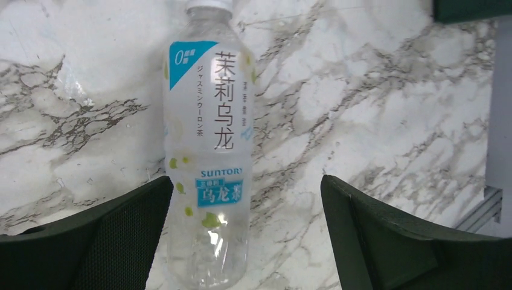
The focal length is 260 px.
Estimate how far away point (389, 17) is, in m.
0.303
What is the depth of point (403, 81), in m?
0.340
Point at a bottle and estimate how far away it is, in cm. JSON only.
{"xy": [208, 60], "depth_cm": 15.4}
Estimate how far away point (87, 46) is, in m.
0.173
